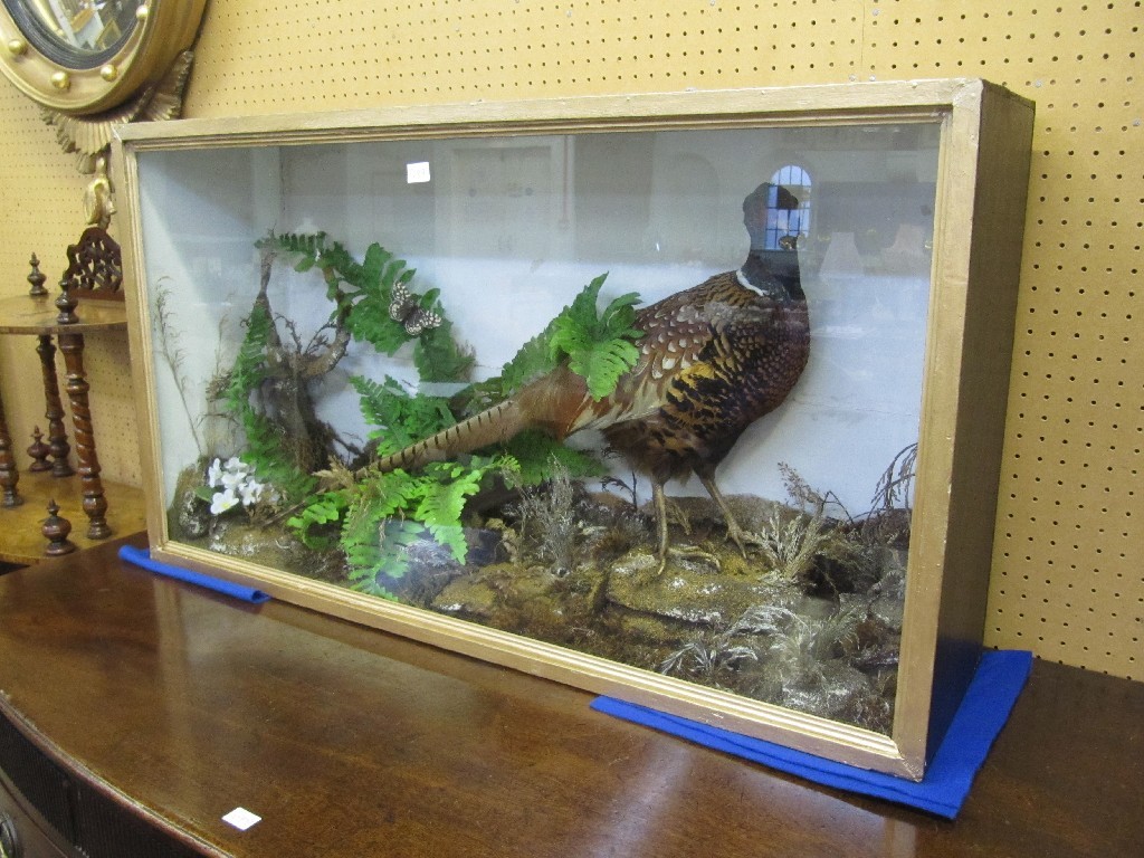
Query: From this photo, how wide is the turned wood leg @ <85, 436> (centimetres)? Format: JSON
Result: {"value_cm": 2.5}
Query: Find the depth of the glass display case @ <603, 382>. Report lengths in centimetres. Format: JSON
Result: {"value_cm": 139.4}
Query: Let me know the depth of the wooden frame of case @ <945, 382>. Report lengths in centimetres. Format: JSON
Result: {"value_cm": 112.0}
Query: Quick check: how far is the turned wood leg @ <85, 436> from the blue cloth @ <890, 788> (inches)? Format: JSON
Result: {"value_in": 47.3}
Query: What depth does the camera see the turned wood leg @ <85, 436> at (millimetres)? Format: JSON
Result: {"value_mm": 1851}
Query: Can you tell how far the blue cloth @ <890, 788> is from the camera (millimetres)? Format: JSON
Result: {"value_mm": 1175}
